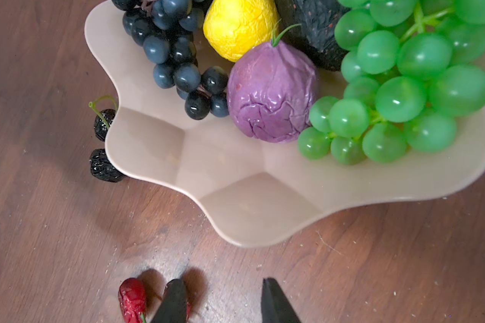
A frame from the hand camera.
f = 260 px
Q1. Can you estimate how wide the purple fruit at (271, 95) actually is, in centimetres?
A1. 5.3 cm

Q2. Could you estimate how far the lemon at (240, 16) is from the camera, in centimetres?
A2. 16.3 cm

